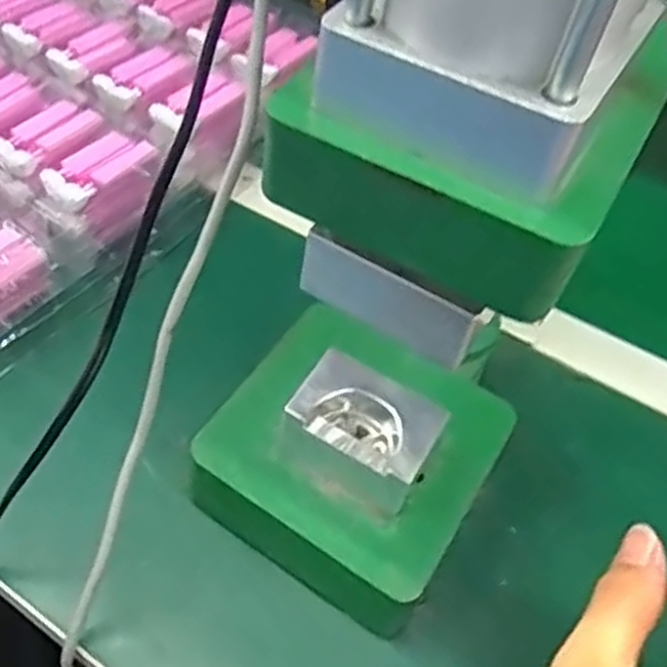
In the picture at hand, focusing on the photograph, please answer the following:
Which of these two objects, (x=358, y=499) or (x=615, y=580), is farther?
(x=358, y=499)

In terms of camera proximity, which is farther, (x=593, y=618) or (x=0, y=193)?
(x=0, y=193)

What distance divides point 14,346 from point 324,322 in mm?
184

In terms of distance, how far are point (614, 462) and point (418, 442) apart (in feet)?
0.541

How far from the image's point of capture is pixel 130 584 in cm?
37.9

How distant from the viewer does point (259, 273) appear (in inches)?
21.69

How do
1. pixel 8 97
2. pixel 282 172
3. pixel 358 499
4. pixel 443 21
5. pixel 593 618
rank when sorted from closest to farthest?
pixel 443 21, pixel 282 172, pixel 593 618, pixel 358 499, pixel 8 97

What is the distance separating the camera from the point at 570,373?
1.675 feet

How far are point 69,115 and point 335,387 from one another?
0.969ft

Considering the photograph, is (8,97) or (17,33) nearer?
(8,97)

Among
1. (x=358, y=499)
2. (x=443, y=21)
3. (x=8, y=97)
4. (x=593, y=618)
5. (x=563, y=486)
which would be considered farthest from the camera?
(x=8, y=97)

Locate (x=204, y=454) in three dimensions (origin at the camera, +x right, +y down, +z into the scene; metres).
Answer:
(-0.065, 0.060, 0.384)

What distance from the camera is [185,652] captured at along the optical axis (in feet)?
1.231

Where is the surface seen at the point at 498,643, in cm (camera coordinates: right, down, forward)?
(7.8, 15.1, 40.7)

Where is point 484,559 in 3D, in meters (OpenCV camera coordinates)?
(0.075, 0.116, 0.425)

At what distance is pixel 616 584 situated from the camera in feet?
1.032

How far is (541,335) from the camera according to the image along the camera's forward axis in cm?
51.7

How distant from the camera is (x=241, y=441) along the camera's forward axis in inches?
15.40

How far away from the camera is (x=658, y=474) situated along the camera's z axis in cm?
47.8

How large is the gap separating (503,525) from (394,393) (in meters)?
0.109

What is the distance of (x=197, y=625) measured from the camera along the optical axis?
1.255 feet

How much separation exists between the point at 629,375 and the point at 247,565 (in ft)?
0.896

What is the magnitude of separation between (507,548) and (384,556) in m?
0.090
